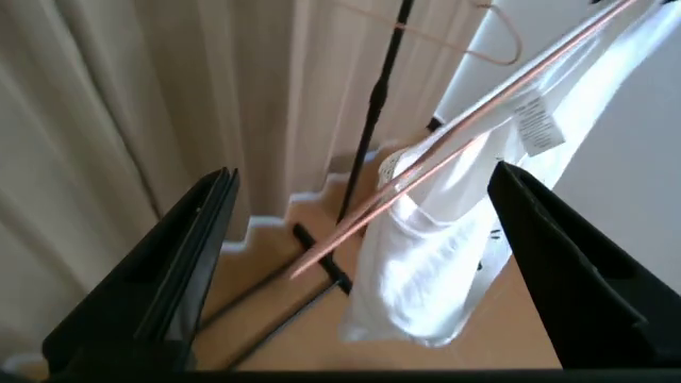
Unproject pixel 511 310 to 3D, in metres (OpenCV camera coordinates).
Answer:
(0.665, 0.457, 1.314)

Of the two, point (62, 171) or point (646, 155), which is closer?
point (62, 171)

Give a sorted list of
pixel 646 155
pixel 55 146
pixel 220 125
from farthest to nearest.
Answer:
pixel 646 155 → pixel 220 125 → pixel 55 146

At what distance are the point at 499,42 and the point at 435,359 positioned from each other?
4.007ft

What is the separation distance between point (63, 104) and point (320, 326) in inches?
37.19

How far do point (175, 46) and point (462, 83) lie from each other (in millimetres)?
1285

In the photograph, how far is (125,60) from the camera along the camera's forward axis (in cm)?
59.3

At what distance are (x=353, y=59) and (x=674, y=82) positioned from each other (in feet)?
3.172

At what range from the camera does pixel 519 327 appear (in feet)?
4.190

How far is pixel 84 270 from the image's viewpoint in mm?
877

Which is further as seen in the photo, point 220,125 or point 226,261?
point 226,261

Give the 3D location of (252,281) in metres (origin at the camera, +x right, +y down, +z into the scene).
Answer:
(-0.304, 0.325, 1.241)

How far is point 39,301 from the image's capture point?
858 millimetres

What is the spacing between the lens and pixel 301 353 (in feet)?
3.639

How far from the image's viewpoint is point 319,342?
3.748 feet

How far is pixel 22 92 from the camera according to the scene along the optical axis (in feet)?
1.759

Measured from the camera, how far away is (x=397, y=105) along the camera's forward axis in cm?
141.1

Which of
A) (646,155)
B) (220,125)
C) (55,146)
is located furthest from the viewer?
(646,155)

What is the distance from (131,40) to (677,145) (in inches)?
60.04

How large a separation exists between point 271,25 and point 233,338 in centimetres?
93.5

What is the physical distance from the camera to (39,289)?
0.832 metres

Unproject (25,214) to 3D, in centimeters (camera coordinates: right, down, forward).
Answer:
(-61.2, 4.7, 67.2)

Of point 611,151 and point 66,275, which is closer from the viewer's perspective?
point 66,275
